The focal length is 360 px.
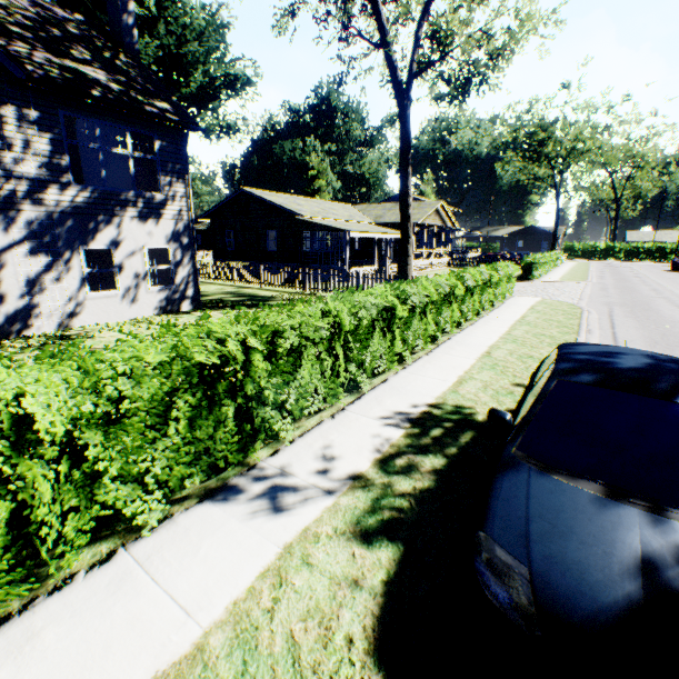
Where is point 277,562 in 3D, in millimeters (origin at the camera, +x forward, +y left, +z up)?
(3118, 541, -1936)

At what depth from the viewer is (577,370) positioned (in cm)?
351

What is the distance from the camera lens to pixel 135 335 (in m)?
4.00

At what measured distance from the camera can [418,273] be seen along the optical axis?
1273 inches

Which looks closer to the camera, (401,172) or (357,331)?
(357,331)

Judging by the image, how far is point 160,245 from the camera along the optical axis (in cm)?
1328

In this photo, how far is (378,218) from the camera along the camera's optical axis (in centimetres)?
3370

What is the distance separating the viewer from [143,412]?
11.1ft

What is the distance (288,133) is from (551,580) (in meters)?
72.3

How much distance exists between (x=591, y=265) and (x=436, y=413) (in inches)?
2234

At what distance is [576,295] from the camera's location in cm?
1986

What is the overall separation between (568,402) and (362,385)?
3.69 metres

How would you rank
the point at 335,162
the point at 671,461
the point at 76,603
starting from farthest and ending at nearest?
the point at 335,162 > the point at 76,603 > the point at 671,461

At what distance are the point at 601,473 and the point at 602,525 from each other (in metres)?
0.48

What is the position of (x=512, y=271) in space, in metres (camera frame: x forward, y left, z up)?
(17.88, -8.78, 3.45)

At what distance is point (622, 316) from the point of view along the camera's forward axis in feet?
47.2

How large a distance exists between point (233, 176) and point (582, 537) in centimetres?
7334

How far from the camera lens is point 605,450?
277 cm

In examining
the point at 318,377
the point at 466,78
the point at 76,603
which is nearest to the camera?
the point at 76,603

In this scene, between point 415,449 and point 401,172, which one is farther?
point 401,172

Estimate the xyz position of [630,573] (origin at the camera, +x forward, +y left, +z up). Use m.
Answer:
(2.03, -1.66, -1.33)

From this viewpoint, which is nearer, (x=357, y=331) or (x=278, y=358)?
(x=278, y=358)

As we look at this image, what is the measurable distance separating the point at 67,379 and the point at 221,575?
212 cm
